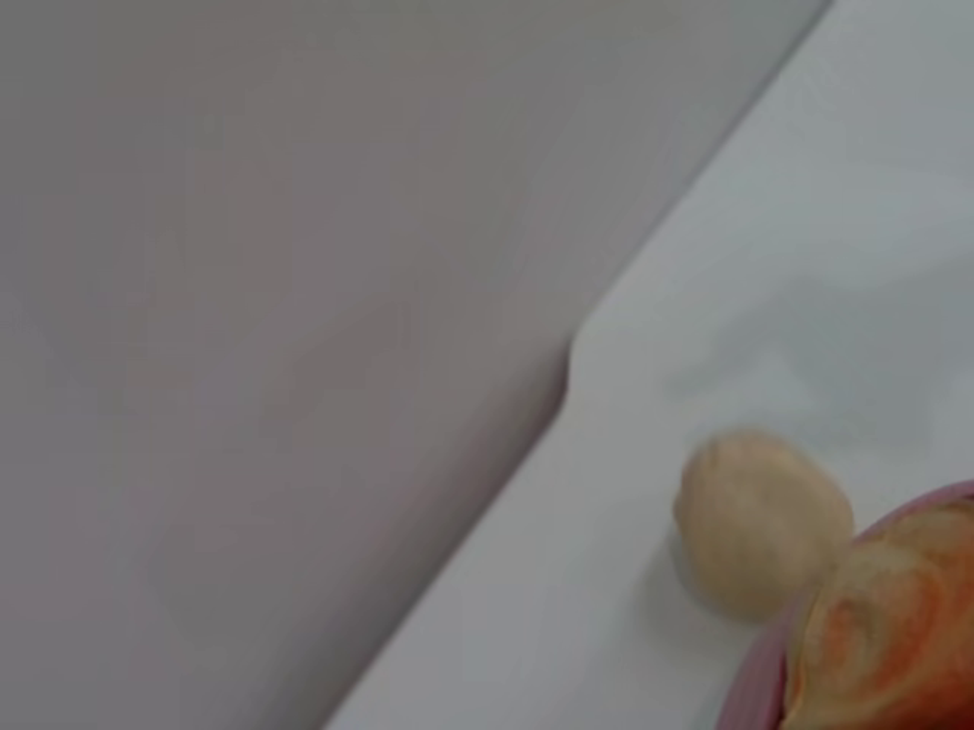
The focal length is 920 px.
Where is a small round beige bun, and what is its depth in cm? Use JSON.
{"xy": [766, 523], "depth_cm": 30.9}
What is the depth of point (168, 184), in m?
0.30
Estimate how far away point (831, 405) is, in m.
0.39
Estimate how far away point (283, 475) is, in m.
0.36
